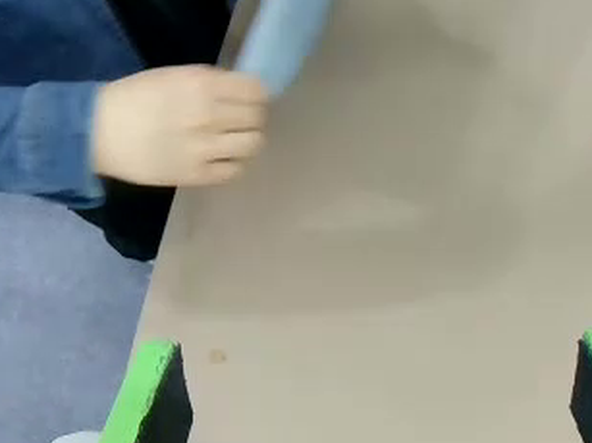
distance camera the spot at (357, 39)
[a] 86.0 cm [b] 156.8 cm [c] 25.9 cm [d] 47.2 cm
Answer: a
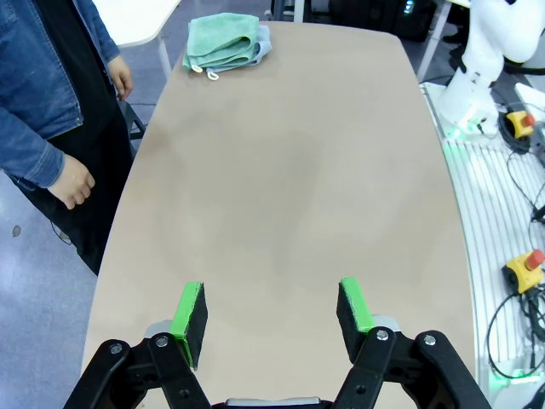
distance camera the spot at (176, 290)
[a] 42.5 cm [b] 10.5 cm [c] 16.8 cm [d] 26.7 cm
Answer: a
